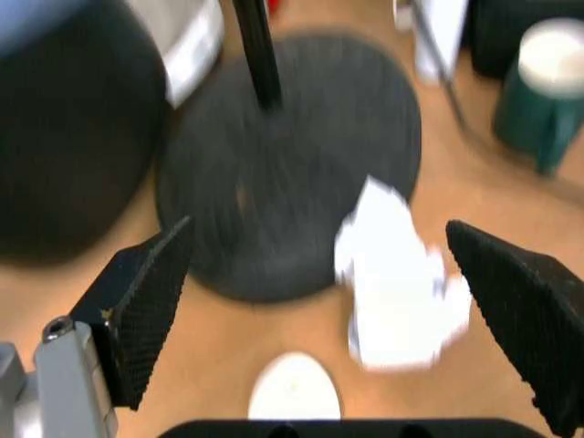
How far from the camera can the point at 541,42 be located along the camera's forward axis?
1.168 ft

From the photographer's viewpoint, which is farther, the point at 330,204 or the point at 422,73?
the point at 422,73

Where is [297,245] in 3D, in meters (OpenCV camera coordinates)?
(0.010, 0.022, 0.373)

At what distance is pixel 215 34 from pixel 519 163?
528mm

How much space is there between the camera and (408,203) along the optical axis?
0.39 metres

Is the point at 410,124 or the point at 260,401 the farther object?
the point at 410,124

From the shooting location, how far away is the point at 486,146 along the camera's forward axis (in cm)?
43.7

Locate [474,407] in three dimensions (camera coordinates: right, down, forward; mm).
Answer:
(190, 142, 303)

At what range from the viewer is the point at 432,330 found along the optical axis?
11.30 inches

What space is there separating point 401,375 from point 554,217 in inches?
9.64

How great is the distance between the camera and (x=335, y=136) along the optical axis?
0.44 meters

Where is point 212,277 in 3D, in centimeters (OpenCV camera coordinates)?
(-10.2, 5.4, 38.8)

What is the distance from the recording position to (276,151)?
1.461 feet

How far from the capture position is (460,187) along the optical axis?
41.7 centimetres

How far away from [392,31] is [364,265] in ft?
1.51

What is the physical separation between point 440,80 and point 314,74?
212 mm

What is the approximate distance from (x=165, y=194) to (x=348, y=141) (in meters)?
0.29

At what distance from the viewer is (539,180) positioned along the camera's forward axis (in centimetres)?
38.9

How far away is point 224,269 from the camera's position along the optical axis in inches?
15.19

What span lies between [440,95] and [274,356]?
0.41 m
